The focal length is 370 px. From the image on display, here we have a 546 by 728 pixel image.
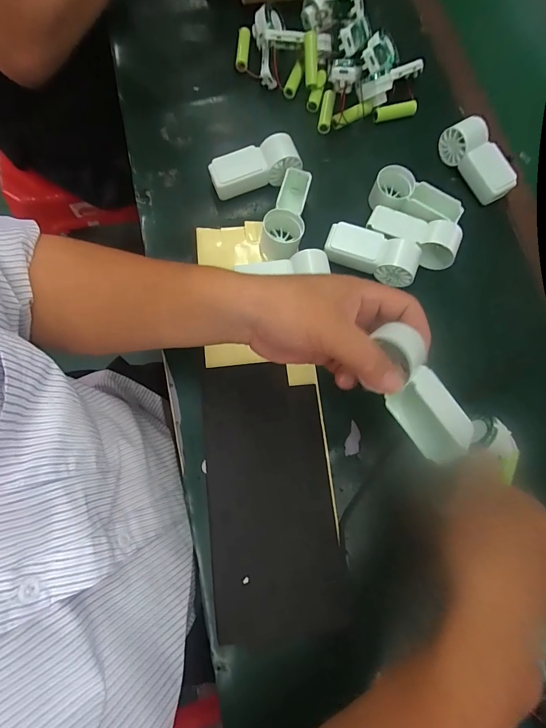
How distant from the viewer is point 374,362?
0.737ft

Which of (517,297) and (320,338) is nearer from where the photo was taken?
(320,338)

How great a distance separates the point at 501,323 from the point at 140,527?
1.334 feet

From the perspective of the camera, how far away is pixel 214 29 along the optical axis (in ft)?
1.518

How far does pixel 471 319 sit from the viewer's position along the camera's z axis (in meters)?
0.404

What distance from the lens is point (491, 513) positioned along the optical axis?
26.6 centimetres

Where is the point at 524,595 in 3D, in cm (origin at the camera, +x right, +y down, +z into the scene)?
(14.8, 13.7, 21.5)

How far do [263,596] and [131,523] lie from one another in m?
0.123

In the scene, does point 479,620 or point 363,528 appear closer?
point 479,620

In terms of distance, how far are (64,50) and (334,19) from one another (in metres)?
0.302

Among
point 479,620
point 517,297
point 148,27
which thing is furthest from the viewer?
point 148,27

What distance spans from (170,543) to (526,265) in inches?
18.27

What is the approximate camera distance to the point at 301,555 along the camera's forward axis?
1.026ft

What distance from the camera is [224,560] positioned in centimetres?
31.0

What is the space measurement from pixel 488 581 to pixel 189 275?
11.16 inches

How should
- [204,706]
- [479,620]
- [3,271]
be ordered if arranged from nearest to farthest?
[479,620] → [3,271] → [204,706]

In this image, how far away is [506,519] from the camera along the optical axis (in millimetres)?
257

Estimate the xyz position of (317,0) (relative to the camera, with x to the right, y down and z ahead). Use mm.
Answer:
(52, -430, 433)

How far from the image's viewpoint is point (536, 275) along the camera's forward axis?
0.408 m

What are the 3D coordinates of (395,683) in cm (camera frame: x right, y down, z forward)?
(7.7, 20.1, 22.9)

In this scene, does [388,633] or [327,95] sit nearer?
[388,633]

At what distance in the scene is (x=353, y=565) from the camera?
305 millimetres

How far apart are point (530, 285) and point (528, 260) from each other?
31mm
